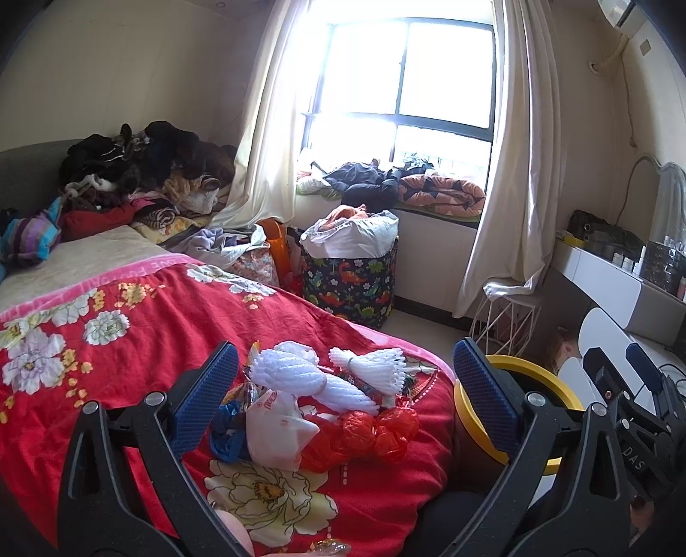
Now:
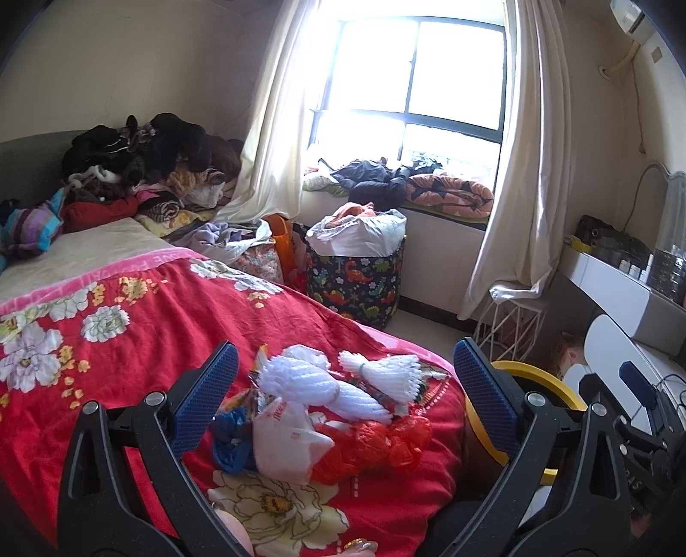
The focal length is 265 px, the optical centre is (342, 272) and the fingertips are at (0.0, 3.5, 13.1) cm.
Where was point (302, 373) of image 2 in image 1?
[289, 364]
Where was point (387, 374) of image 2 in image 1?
[373, 367]
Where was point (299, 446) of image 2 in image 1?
[288, 433]
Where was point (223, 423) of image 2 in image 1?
[219, 415]
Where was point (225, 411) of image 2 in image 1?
[221, 404]
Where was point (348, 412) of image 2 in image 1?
[336, 404]
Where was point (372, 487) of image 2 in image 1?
[360, 475]
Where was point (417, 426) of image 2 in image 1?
[403, 416]
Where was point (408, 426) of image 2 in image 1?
[394, 417]
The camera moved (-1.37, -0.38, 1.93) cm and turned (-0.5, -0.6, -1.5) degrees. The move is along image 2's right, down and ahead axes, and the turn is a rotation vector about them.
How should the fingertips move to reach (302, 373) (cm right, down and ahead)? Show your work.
In image 1: (289, 364)
Lens distortion: small
Without the rotation = (289, 364) rotated by (0.5, 0.6, 1.5) degrees = (290, 360)
Shift in y = 360 - 373 = -13 px
Pixels from centre = 360 - 272 = 88 px
Depth = (focal length * move down - pixels from centre * move ahead) / shift = (265 * (-0.38) - 88 * 1.93) / (-13) = (-100.7 - 169.84) / (-13) = -270.54 / (-13) = 20.8 cm
Right of the camera ≈ -3.4 cm
Down from the camera ≈ 8.4 cm
Offset = (right, down, depth) - fingertips = (-3.4, 8.4, 20.8) - (0.0, 3.5, 13.1) = (-3.4, 4.9, 7.7) cm
Between the fingers? no
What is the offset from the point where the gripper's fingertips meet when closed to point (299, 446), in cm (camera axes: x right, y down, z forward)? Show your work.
In image 1: (288, 433)
Lens distortion: too large to triangulate
Depth ≈ 17.2 cm
Right of the camera ≈ -3.3 cm
Down from the camera ≈ 13.6 cm
Offset = (right, down, depth) - fingertips = (-3.3, 13.6, 17.2) - (0.0, 3.5, 13.1) = (-3.3, 10.1, 4.1) cm
Between the fingers? no
